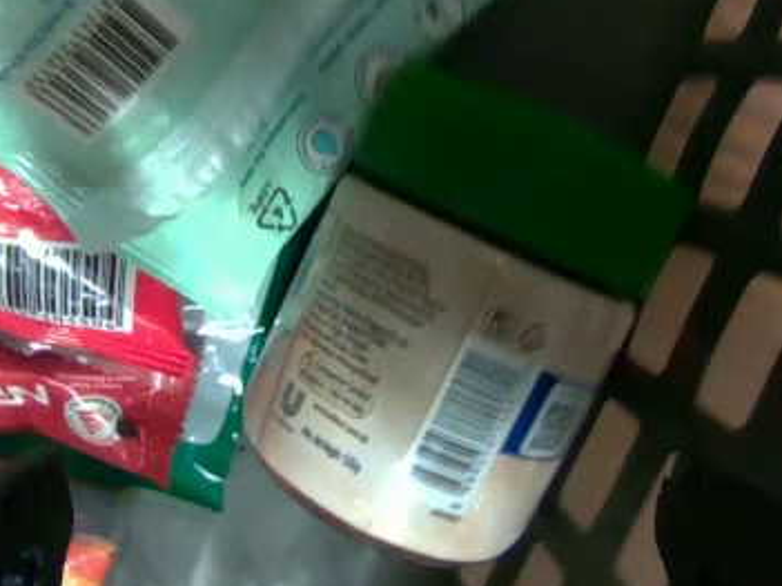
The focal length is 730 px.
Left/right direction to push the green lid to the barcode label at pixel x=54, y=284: left.
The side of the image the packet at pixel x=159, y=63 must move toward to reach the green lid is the right.
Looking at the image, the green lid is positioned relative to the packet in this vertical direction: down.
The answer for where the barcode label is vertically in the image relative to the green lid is down.
